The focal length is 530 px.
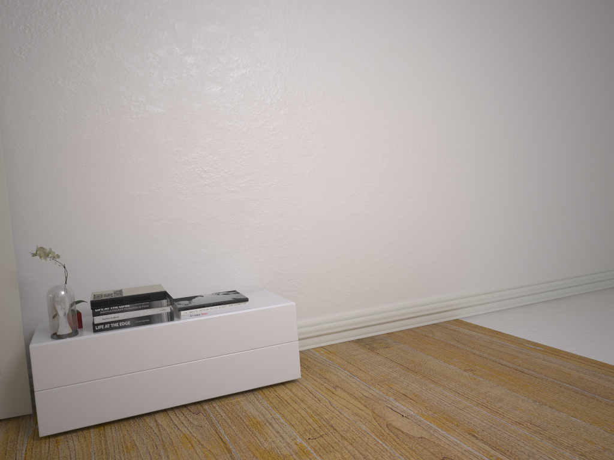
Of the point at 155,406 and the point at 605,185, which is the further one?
the point at 605,185

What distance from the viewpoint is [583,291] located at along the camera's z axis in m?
4.34

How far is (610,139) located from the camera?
4424 mm

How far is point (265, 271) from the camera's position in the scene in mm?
3199

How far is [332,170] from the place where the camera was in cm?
336

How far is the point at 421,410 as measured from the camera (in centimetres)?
232

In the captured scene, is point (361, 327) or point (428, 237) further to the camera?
point (428, 237)

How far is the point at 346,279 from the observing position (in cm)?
343

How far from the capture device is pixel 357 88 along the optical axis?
3.41 metres

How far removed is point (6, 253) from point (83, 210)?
42 centimetres

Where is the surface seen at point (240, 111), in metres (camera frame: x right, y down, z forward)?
(-0.51, -0.70, 3.09)

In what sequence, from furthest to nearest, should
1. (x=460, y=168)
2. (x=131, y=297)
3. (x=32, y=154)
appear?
(x=460, y=168) → (x=32, y=154) → (x=131, y=297)

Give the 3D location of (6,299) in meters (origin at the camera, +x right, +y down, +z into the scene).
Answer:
(-1.51, 0.32, 2.49)

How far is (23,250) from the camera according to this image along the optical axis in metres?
2.66

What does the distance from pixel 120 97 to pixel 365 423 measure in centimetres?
205

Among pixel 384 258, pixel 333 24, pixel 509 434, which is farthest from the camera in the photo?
pixel 384 258

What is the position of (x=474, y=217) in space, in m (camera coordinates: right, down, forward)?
(1.06, -0.09, 3.85)

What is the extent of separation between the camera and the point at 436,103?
3674mm

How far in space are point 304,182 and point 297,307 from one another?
2.55 feet

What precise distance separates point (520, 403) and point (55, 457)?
1.94 m

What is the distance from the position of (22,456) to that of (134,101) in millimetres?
1762

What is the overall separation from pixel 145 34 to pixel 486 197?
99.1 inches
